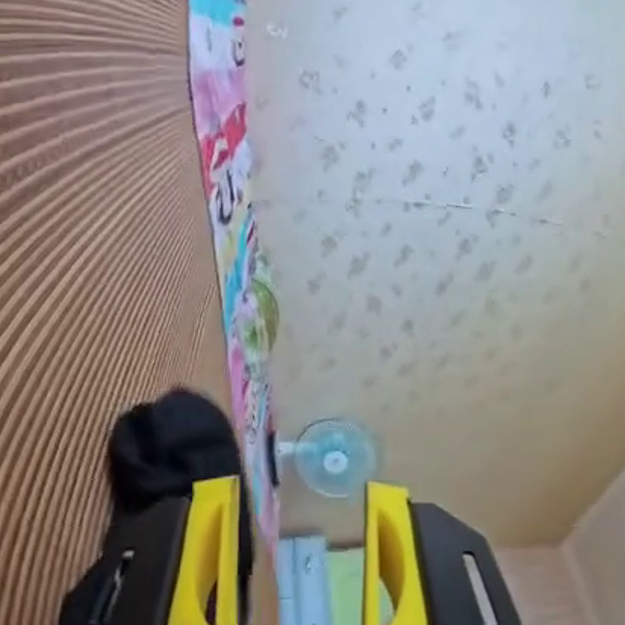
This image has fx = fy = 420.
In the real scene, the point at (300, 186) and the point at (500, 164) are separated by 69 centimeters, point to point.
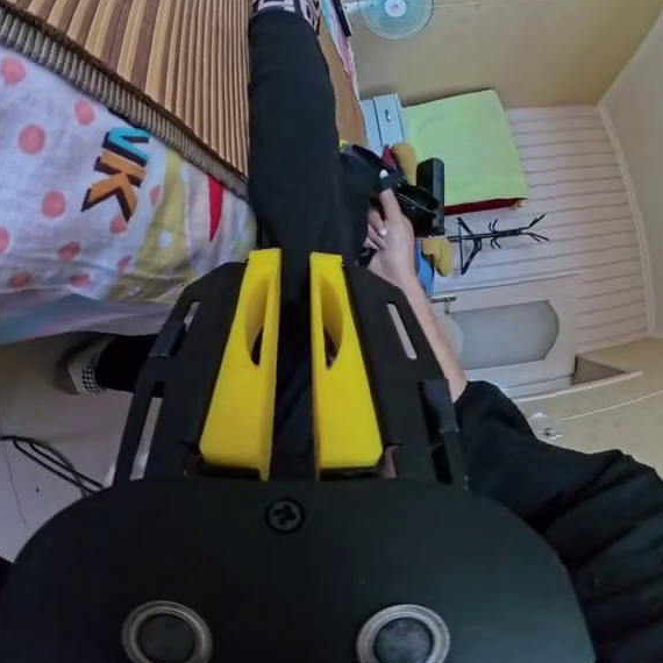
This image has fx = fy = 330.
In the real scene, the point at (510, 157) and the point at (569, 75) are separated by 105 centimeters, point to point.
